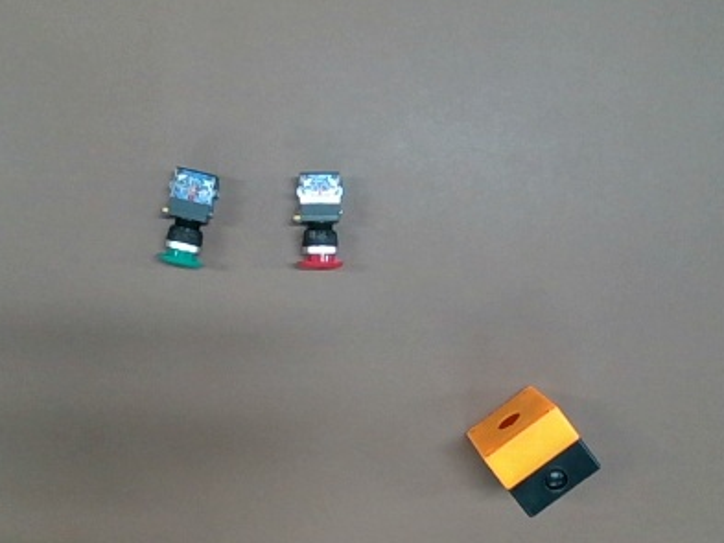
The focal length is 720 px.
Operator: Please tell me the depth of point x=11, y=370 as seen from the camera. Give it in centimetres. Roughly is fine.
Robot: Roughly 61 cm
Operator: Camera-to-point x=467, y=192 range in centimetres? Roughly is fine.
Robot: Roughly 62 cm
Operator: how far apart point x=467, y=192 and point x=314, y=299
Give it in centimetres. Roughly is fine.
Robot: Roughly 16 cm
Operator: What is the depth value of point x=67, y=284 in centimetres? Roughly is fine.
Robot: Roughly 61 cm
Operator: Estimate the camera's range to point x=314, y=299. Give it in centimetres. Roughly is fine.
Robot: Roughly 62 cm
Operator: depth from camera for point x=317, y=46
Give it in centimetres. Roughly is fine.
Robot: Roughly 60 cm
Operator: What's the range from the camera to point x=373, y=496 in centimetres? Roughly is fine.
Robot: Roughly 64 cm
